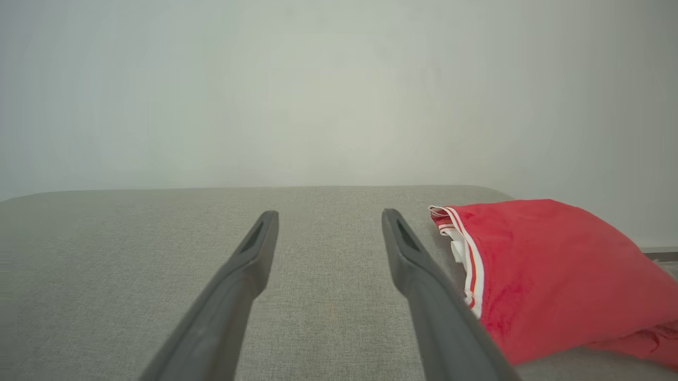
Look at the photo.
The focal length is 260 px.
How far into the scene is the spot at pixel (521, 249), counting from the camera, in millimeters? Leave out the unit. 244
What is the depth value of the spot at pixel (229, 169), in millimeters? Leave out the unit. 650
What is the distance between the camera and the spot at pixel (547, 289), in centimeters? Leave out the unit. 21.6
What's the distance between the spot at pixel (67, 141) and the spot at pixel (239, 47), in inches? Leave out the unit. 20.1
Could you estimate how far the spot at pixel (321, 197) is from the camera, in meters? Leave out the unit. 0.443
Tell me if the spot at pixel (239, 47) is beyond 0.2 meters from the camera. Yes.
